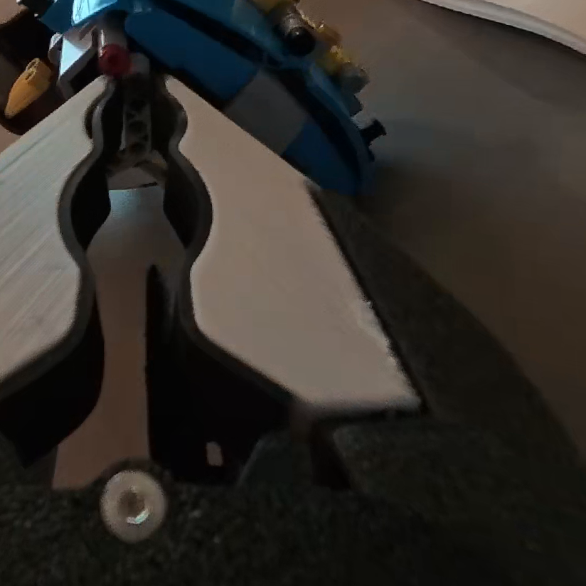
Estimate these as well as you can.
how much behind the point at (45, 325) is the point at (25, 55)
I need it in cm. Digits only.

13.9

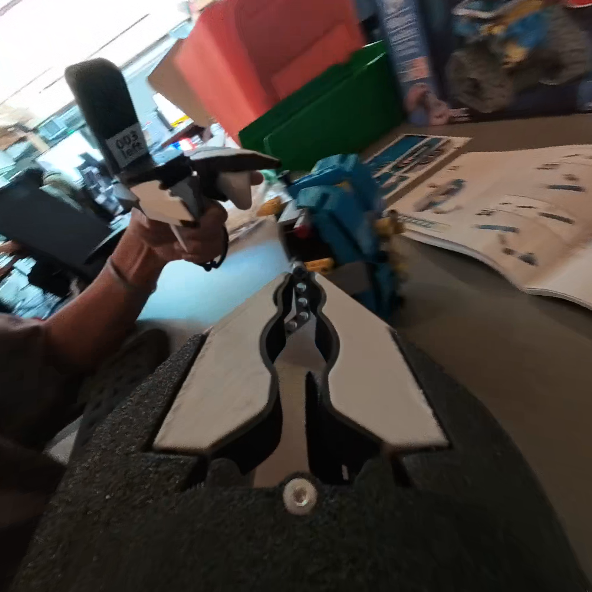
how much behind the point at (66, 528) is the grey perforated beam at (301, 302)
I need it in cm. Digits only.

9.3

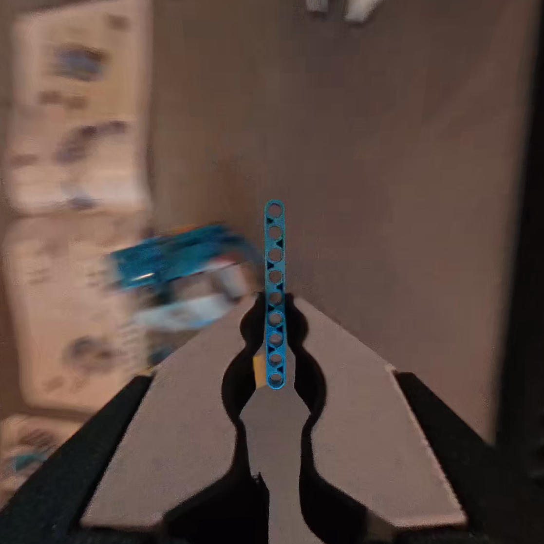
how much behind the point at (218, 272) is the point at (334, 62)
I need it in cm. Digits only.

10.8

